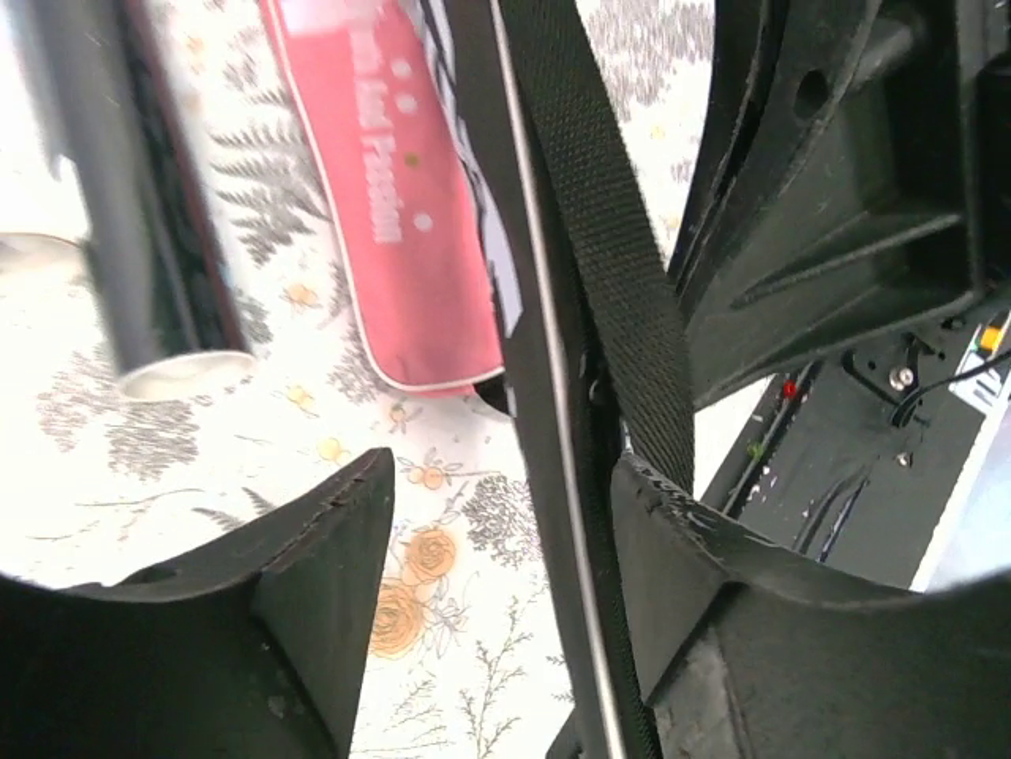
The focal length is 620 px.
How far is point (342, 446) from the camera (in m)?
0.35
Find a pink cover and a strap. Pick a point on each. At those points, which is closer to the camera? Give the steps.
Pink cover: at (349, 54), depth ≈ 37.5 cm
Strap: at (634, 304), depth ≈ 14.8 cm
Depths: 14.8 < 37.5
Answer: strap
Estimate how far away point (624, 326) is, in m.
0.15
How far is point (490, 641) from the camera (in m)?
0.34
